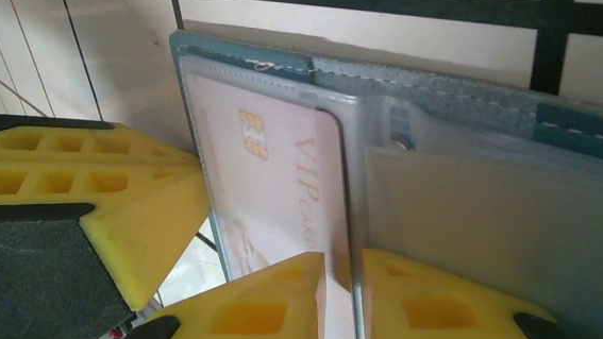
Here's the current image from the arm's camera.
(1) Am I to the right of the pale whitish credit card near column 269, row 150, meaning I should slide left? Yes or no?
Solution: yes
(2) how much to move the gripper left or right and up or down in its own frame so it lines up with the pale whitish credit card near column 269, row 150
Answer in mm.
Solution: left 17, up 22
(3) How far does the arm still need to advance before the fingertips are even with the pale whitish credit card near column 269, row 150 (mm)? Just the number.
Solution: 15
